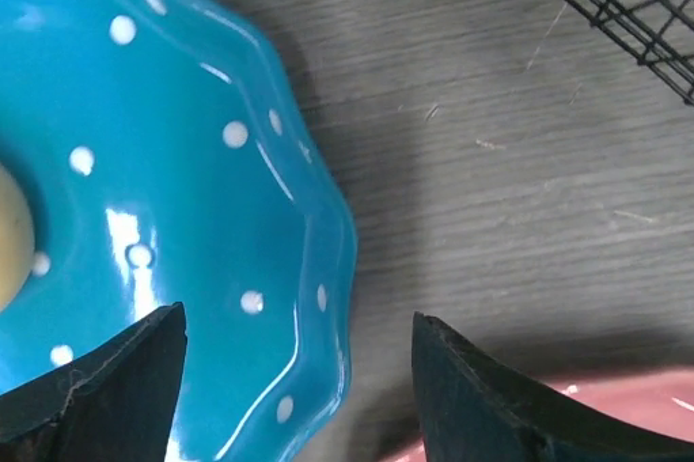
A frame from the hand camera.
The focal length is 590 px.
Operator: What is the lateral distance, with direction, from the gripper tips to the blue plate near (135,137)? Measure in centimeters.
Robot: Left by 4.8 cm
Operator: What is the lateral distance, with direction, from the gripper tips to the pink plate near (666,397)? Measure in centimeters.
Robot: Right by 10.8 cm
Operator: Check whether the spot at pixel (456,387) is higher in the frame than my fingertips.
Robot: No
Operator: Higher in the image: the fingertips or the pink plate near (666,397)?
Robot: The fingertips
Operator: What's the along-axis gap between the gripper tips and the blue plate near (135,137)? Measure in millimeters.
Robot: 56 mm
